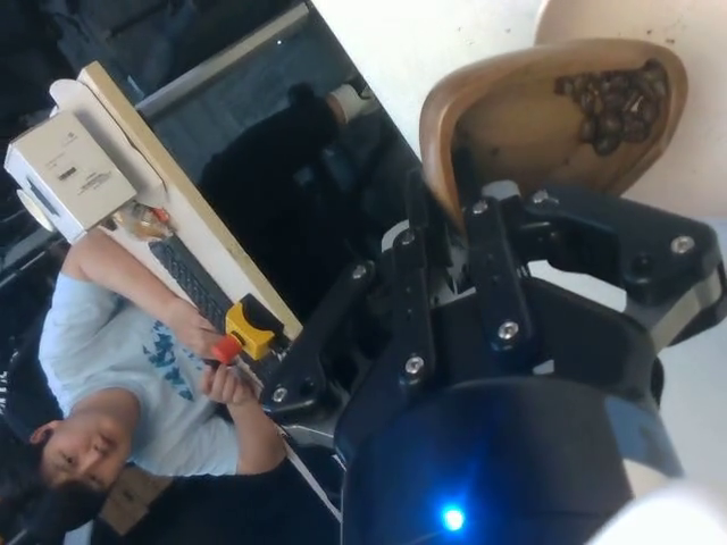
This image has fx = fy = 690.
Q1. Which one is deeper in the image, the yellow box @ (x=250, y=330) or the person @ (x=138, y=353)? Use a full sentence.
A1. Between the person @ (x=138, y=353) and the yellow box @ (x=250, y=330), the greater distance from the camera belongs to the person.

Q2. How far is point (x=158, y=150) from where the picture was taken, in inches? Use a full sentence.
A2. Along the camera's viewing axis, point (x=158, y=150) is 39.2 inches out.

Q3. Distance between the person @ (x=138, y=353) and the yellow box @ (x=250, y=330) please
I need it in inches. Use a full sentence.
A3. The 3D distance between the person @ (x=138, y=353) and the yellow box @ (x=250, y=330) comes to 22.8 inches.

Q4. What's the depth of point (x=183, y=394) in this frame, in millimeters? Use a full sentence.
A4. From the lens, point (x=183, y=394) is about 1544 millimeters away.

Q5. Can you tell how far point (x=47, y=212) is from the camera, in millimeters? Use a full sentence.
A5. The estimated depth of point (x=47, y=212) from the camera is 1019 millimeters.

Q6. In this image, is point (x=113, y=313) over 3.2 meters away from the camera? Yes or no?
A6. No

